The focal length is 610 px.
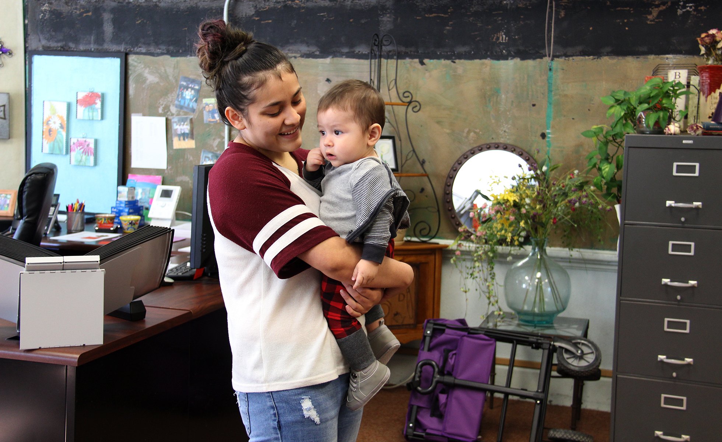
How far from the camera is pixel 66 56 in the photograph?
424 centimetres

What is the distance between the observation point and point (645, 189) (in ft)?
8.84

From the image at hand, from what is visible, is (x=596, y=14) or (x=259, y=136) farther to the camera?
(x=596, y=14)

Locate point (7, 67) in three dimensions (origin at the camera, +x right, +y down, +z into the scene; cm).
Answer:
(-254, -110, 435)

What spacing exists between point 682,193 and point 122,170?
346cm

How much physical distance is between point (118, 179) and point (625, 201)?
10.7ft

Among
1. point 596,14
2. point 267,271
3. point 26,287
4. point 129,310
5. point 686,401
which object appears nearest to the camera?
point 267,271

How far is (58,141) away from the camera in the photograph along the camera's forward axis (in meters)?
4.31

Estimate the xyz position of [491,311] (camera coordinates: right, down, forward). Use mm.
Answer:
(775, 539, 3596)

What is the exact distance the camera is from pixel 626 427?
278 cm

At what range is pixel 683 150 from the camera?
262 cm

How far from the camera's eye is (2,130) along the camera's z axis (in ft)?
14.3

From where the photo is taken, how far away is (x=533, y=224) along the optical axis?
10.1 feet

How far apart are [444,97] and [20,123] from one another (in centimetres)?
305

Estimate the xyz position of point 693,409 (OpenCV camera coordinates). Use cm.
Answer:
(147, 84, 269)

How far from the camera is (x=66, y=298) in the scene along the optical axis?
155 centimetres

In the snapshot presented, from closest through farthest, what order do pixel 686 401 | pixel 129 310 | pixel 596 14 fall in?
pixel 129 310 < pixel 686 401 < pixel 596 14

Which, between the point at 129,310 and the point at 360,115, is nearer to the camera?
the point at 360,115

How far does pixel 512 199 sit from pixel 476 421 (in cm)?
110

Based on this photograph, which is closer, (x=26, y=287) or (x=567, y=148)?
(x=26, y=287)

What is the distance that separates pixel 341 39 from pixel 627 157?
1.88 m

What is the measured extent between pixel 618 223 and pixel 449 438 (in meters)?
1.52

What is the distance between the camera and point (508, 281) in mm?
3150
